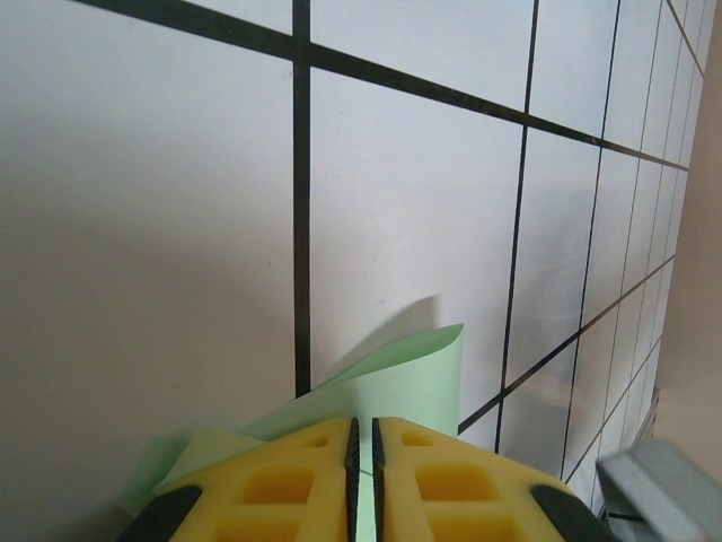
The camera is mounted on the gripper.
Find out if the paper at (417, 378) is farther than 7.8cm from the camera yep
What's the distance from my viewpoint to pixel (24, 421)? about 5.3cm
Depth reading at pixel (540, 140)? about 16.1cm
